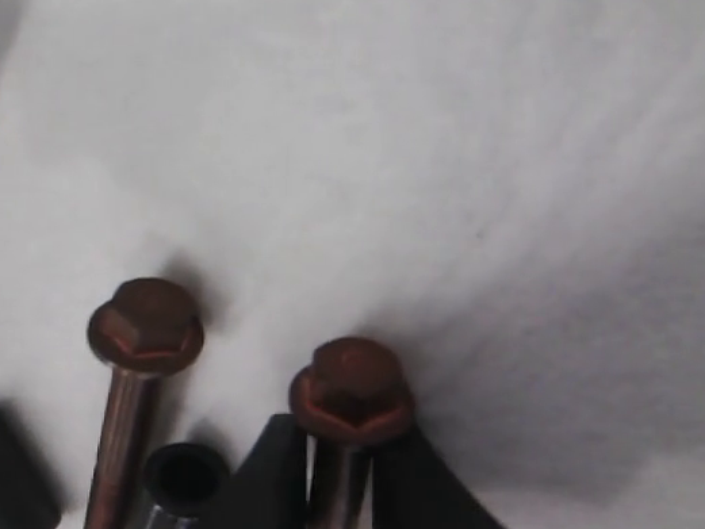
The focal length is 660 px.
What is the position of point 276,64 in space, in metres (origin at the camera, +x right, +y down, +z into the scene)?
(-0.012, -0.032, 0.105)

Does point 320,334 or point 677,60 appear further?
point 320,334

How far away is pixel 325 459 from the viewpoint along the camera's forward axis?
10.8cm

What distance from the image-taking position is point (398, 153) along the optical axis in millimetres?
101

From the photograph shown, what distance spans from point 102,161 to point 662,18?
3.76 inches

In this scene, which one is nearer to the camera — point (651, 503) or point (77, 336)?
point (651, 503)

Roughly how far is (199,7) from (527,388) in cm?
8.0

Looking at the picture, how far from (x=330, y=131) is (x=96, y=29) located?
0.156ft

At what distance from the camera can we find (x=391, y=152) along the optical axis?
10.2cm

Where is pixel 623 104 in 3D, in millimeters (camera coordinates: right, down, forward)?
(35, -21, 88)

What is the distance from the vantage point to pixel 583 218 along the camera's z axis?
0.094 metres

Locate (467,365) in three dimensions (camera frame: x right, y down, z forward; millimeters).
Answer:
(18, 16, 108)

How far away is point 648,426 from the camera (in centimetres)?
10.0

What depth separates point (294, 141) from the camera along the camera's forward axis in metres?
0.108

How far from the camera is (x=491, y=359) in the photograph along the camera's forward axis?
0.106 metres

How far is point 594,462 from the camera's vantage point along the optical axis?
10.5 centimetres

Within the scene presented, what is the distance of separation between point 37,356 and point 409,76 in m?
0.107

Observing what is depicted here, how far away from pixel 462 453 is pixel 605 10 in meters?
0.071

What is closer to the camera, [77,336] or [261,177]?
[261,177]

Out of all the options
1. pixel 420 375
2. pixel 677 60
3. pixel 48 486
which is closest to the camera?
pixel 677 60

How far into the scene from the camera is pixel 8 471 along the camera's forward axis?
0.512 feet

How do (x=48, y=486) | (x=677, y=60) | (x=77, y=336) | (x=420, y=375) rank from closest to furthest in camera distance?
(x=677, y=60) < (x=420, y=375) < (x=77, y=336) < (x=48, y=486)

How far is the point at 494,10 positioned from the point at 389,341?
0.054 metres
